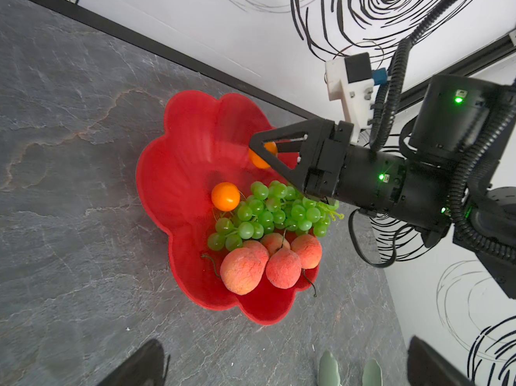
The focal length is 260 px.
**Question:** Tell me if the pink-red peaches at pixel (x=243, y=269) is further right than the fingers.
[a] No
[b] Yes
**Answer:** a

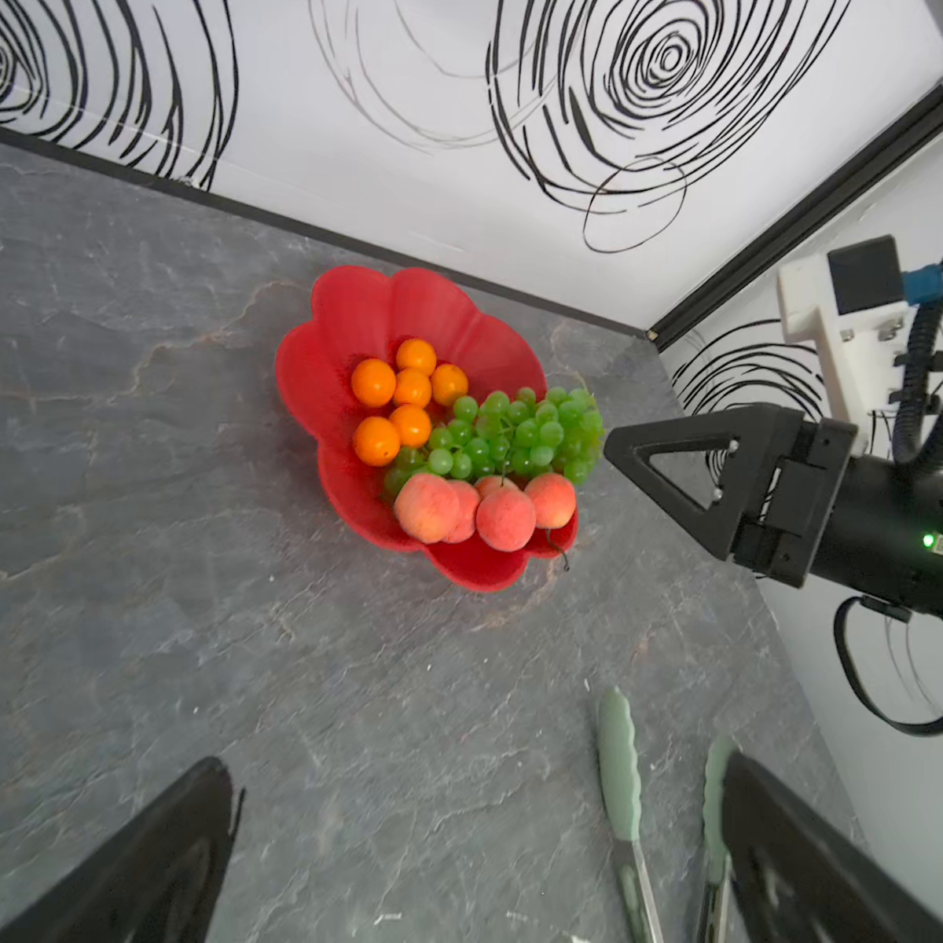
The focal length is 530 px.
**Question:** Tell me if the red flower-shaped fruit bowl at pixel (x=368, y=300) is further right than the fingers.
[a] Yes
[b] No
**Answer:** b

